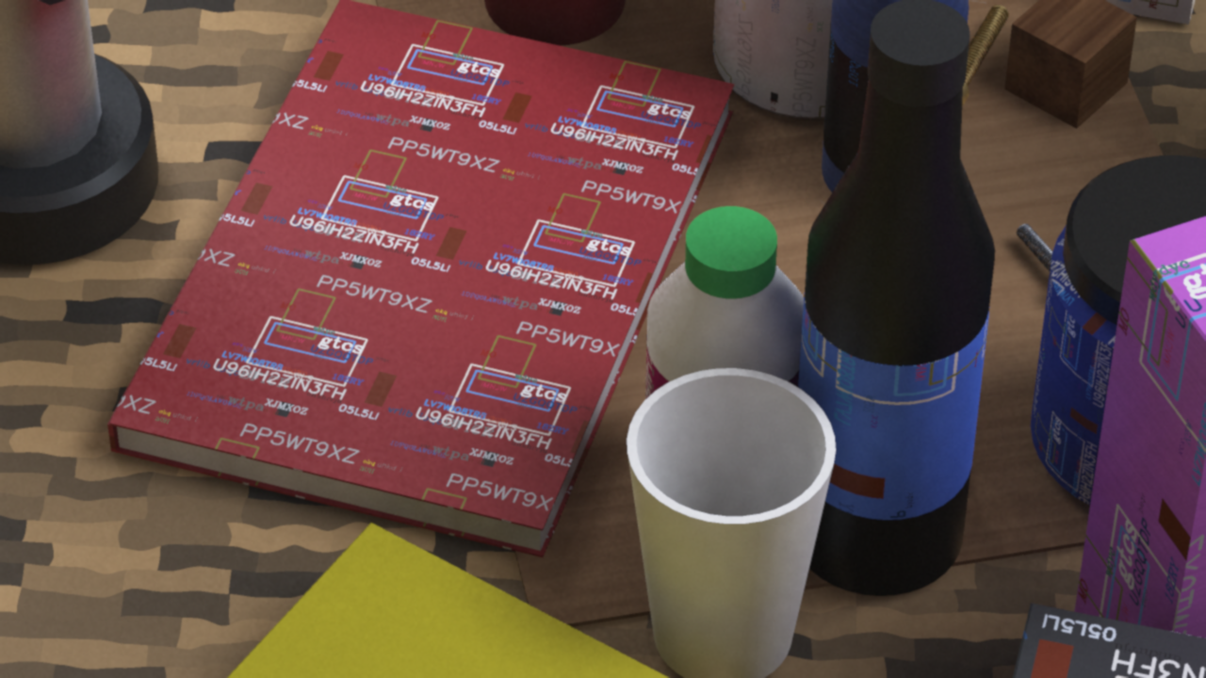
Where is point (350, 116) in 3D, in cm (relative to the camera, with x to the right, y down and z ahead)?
(-9.5, -8.4, 143.9)

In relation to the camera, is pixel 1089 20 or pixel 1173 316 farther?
pixel 1089 20

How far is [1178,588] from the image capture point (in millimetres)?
1196

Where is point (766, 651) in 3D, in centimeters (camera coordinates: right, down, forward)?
(5.4, 10.3, 126.2)

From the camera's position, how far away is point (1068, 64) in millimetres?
1440

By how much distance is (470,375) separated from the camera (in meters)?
1.348

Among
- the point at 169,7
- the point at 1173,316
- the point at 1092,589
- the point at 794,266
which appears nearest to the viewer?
the point at 1173,316

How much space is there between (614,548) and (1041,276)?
205 mm

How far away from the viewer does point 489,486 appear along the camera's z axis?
131.2 cm

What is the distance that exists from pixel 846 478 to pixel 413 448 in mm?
160

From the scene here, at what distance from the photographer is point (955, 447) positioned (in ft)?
4.126

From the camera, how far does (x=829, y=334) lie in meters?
1.221

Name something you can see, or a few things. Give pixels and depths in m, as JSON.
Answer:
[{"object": "cup", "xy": [727, 563], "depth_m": 1.214}, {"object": "book", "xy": [429, 277], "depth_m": 1.381}]

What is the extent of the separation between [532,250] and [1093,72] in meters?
0.228

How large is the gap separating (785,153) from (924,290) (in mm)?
260

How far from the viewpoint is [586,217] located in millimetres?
1402

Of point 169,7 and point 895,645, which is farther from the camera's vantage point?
point 169,7

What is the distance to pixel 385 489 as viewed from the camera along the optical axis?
1311 millimetres
